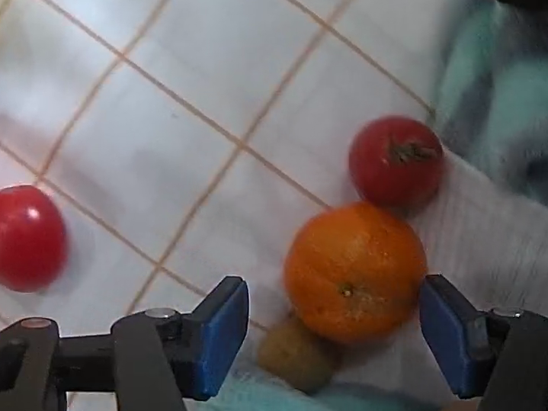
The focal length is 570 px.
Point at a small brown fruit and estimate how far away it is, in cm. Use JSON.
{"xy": [296, 361], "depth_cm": 16.9}
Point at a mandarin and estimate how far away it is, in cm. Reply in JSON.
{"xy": [356, 271], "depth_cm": 15.9}
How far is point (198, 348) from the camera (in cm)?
10.1
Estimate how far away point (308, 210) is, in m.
0.185
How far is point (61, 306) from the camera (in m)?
0.166
